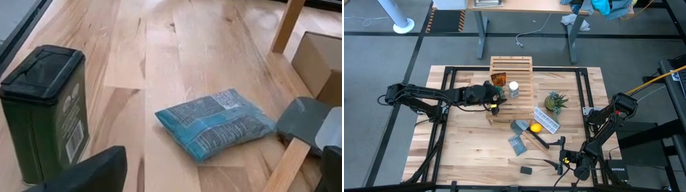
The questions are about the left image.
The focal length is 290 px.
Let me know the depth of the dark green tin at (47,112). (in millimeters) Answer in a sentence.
The picture puts the dark green tin at (47,112) at a depth of 172mm.

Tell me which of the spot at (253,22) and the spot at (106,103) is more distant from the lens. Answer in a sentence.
Between the spot at (106,103) and the spot at (253,22), the one that lies farther from the camera is the spot at (253,22).

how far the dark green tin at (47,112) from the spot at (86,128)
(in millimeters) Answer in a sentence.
In the real scene, the dark green tin at (47,112) and the spot at (86,128) are separated by 71mm, point to point.

